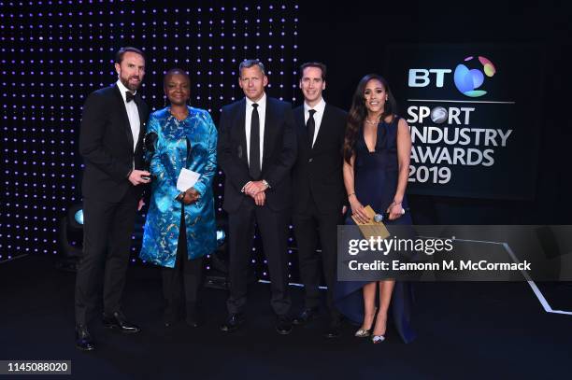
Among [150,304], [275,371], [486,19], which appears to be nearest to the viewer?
[275,371]

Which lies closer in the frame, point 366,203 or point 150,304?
point 366,203

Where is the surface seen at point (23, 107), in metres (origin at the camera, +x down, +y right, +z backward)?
(-0.79, -2.52, -5.62)

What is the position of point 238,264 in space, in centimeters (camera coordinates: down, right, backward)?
(48, -31, -379)

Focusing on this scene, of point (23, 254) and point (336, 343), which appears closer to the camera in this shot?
point (336, 343)

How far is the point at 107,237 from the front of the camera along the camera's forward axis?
11.8 ft

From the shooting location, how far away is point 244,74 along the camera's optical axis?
3586mm

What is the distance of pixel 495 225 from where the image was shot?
5668 mm

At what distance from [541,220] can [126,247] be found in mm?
3783

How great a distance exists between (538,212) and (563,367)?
2340mm

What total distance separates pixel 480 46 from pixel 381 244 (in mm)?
2560

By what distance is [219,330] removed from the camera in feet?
12.5

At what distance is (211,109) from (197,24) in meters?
0.75

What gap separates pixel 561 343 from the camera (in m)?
3.74

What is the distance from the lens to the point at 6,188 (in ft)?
19.0

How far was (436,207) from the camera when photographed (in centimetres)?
566

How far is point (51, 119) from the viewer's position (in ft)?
18.3

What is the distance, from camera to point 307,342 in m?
3.66

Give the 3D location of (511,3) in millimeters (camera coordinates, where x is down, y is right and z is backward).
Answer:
(-1642, 1982, -5148)

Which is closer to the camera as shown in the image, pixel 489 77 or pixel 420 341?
pixel 420 341

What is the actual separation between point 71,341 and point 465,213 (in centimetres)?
372

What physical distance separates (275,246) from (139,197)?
0.92m

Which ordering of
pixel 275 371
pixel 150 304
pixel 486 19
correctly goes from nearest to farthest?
pixel 275 371 < pixel 150 304 < pixel 486 19
